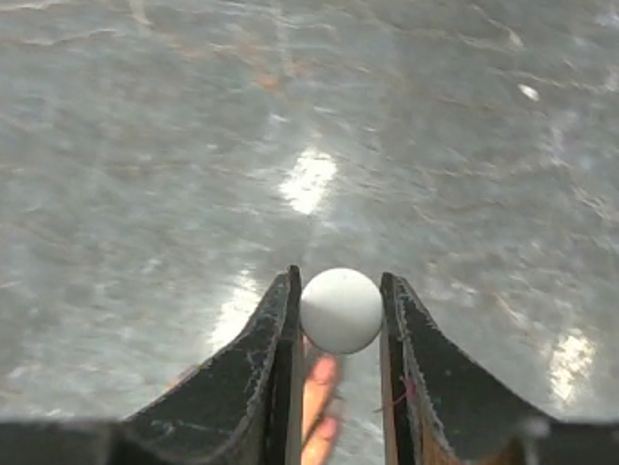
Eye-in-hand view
> Tell me by how much point column 84, row 153 is farther from the camera than point column 540, row 226. Tell me briefly.
68 mm, approximately.
> How far back from the lens is point column 581, row 242? Tell me briefly.
335 mm, roughly.
> Tell me if point column 133, row 46 is beyond 900 mm from the camera. Write 1 for yes and 0 for no.
0
> How far off is point column 275, row 398 from whoever took this picture? Tell me briefly.
It's roughly 87 mm from the lens.
> Less than 610 mm from the camera: is that where point column 592, row 369 is? Write 1 for yes and 0 for no.
1
> distance camera point column 416, row 155
Tell me briefly.
356 mm.
> Distance between point column 84, row 153 and point column 275, row 398 please
Tell me briefly.
roughly 350 mm
